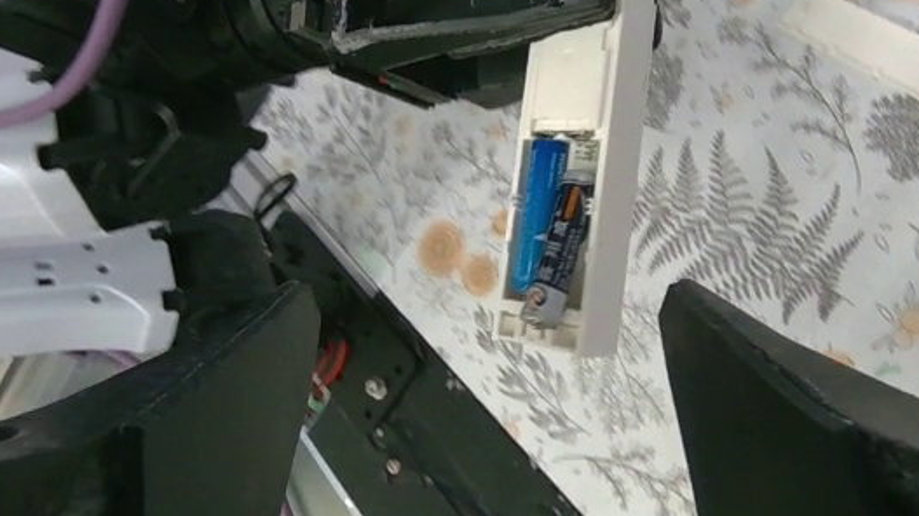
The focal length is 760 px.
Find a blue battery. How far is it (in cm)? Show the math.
Location: (548, 149)
Opposite edges: (514, 287), (551, 138)
Size in pixels = sqrt((551 - 514)**2 + (287 - 138)**2) = 154 px
True size ~ 4.2 cm
Depth = focal length * true size / size in pixels = 760 * 4.2 / 154 = 20.7 cm
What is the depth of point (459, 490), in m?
0.482
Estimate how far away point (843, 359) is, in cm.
37.6
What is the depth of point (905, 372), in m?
0.360
